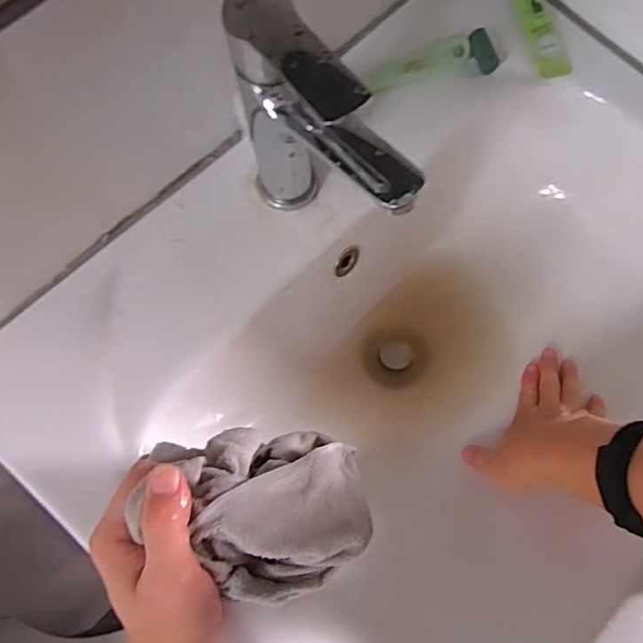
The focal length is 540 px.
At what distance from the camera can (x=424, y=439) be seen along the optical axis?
0.531m

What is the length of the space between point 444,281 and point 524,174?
12.5cm

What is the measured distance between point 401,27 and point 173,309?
319mm

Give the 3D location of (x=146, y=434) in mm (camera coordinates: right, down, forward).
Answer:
(-127, 86, 403)

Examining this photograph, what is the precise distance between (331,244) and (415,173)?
0.443 feet

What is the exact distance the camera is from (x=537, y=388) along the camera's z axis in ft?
1.659

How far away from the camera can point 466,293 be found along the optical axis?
57.0 centimetres

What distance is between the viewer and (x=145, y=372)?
0.421 m

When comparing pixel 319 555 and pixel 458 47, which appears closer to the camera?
pixel 319 555

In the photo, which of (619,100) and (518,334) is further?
(518,334)

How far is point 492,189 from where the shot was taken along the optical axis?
55.4 centimetres

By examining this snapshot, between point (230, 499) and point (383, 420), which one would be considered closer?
point (230, 499)

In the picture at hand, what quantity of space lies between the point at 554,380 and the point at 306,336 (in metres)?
0.240

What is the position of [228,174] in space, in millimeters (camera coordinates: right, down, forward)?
(-74, -115, 488)

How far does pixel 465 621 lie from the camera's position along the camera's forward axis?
0.383 meters

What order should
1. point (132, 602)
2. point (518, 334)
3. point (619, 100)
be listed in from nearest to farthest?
point (132, 602) → point (619, 100) → point (518, 334)

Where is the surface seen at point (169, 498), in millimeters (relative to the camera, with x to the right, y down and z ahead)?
(-78, 92, 276)

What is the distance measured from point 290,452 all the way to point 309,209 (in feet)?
0.702

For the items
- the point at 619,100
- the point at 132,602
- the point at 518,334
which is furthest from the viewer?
the point at 518,334

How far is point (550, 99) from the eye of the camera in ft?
1.694

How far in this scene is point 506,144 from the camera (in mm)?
539

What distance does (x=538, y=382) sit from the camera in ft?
1.674

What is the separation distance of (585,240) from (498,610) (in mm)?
363
